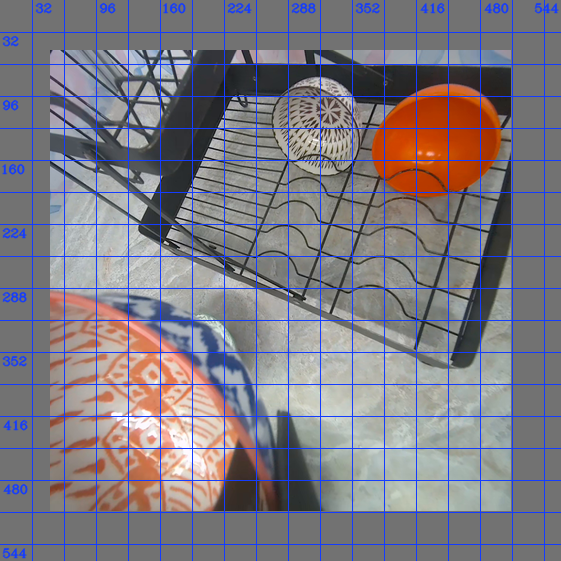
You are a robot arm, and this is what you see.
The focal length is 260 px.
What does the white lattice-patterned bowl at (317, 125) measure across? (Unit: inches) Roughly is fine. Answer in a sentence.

The estimated width of the white lattice-patterned bowl at (317, 125) is 4 inches.

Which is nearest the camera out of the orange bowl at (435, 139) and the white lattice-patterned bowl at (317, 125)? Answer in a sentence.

Between the orange bowl at (435, 139) and the white lattice-patterned bowl at (317, 125), the one that comes first in depth is the orange bowl.

